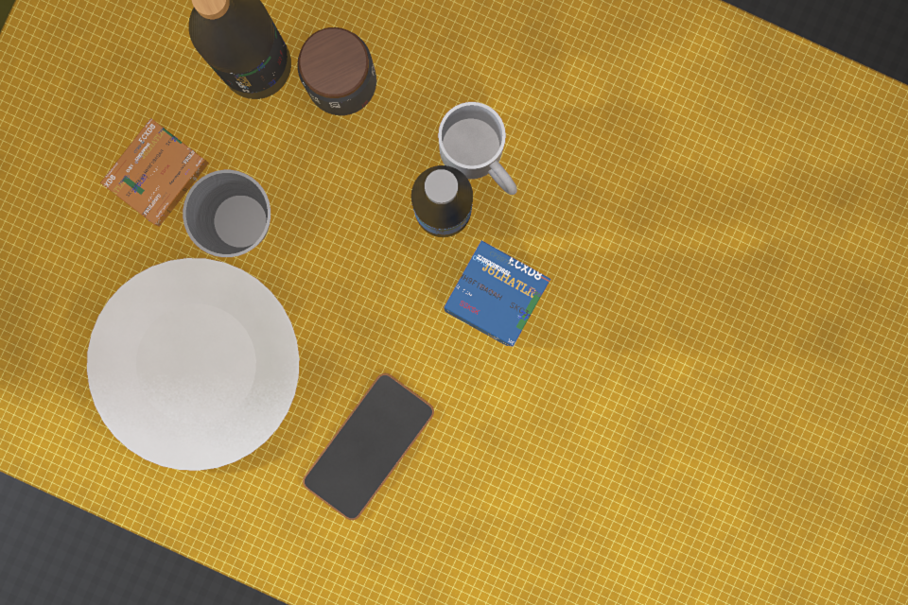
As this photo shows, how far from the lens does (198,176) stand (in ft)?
5.160

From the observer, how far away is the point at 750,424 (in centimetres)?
157.0

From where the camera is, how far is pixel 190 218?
1492mm

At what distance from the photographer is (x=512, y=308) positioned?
139.0cm

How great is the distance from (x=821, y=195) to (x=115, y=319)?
75.3cm

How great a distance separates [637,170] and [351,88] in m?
0.323

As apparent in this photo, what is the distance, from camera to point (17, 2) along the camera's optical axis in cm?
158.2

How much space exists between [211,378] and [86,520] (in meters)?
0.832

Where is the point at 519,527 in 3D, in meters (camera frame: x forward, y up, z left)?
(1.567, -0.237, -0.069)

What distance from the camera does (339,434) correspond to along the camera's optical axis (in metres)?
1.561

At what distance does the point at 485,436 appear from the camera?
61.79 inches

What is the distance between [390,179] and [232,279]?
0.196m

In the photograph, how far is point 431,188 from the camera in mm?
1345

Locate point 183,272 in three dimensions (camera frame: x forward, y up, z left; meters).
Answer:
(1.557, 0.031, 0.283)
